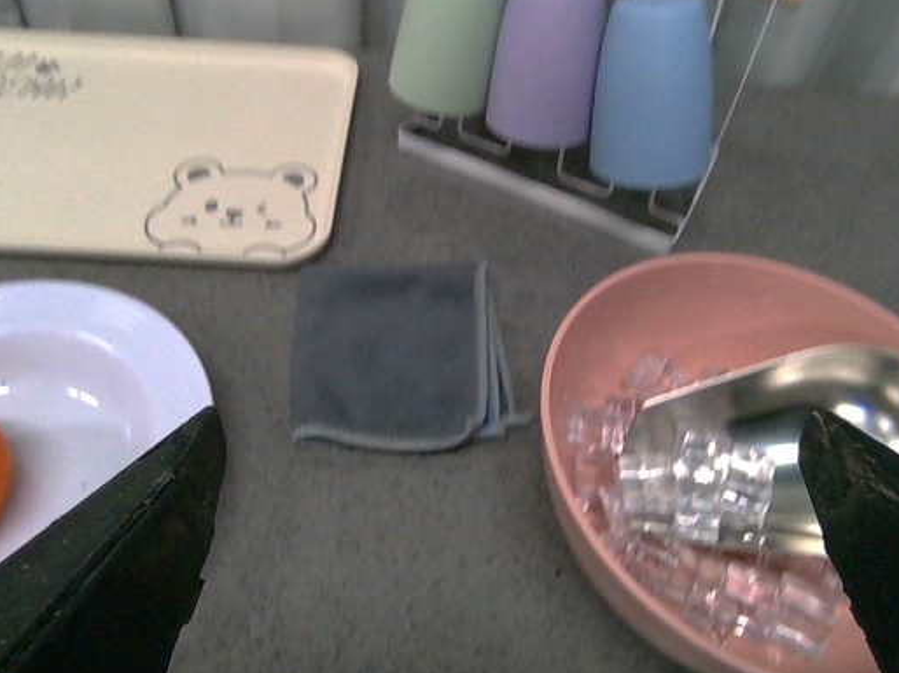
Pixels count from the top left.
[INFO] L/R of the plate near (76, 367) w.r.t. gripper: Left
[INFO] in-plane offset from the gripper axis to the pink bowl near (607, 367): 3 inches to the right and 6 inches down
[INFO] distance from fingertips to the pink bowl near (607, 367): 11 inches
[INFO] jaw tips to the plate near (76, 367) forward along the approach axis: 9 inches
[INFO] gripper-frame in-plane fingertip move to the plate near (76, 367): 8 inches to the left and 7 inches down
